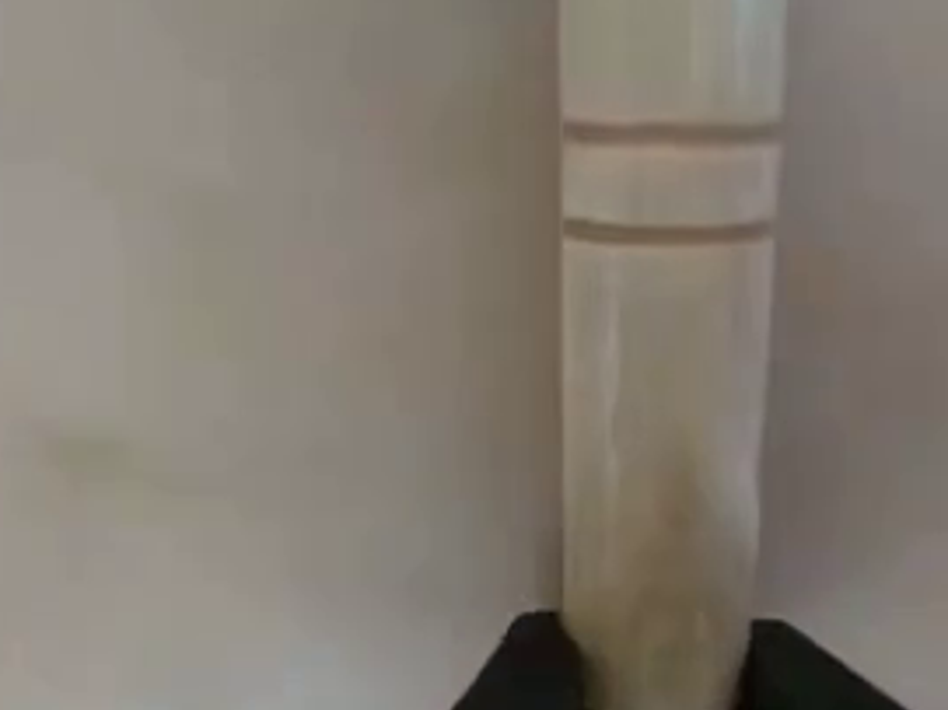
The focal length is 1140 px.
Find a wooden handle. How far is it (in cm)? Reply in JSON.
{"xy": [676, 8], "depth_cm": 8.1}
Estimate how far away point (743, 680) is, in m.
0.10
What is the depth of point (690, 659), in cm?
9.6
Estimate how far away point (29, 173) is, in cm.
9.9
